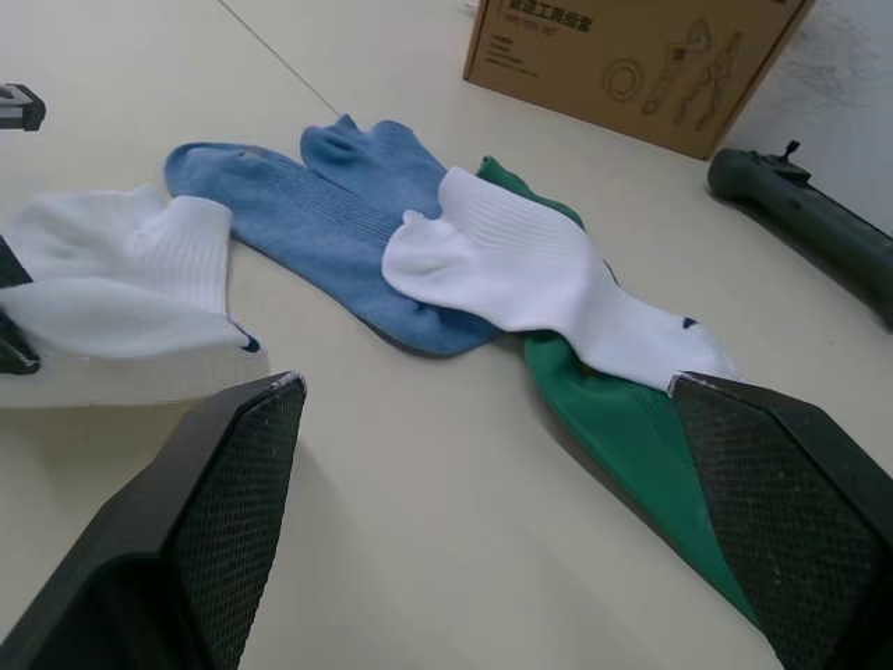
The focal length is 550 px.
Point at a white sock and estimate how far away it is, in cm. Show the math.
Location: (504, 258)
Opposite edges: (405, 219), (733, 365)
Span in pixels = sqrt((733 - 405)^2 + (365 - 219)^2) = 359 px
Physical span: about 18.9 cm
Depth = focal length * physical span / span in pixels = 550 * 18.9 / 359 = 29.0 cm
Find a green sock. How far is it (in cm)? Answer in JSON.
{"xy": [624, 422], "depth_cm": 23.5}
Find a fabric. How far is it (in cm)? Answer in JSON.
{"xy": [122, 307], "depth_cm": 13.9}
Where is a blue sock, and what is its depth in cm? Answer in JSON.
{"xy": [296, 217], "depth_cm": 29.7}
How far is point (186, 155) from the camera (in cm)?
31.3
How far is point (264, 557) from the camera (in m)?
0.079
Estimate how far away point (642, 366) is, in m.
0.261
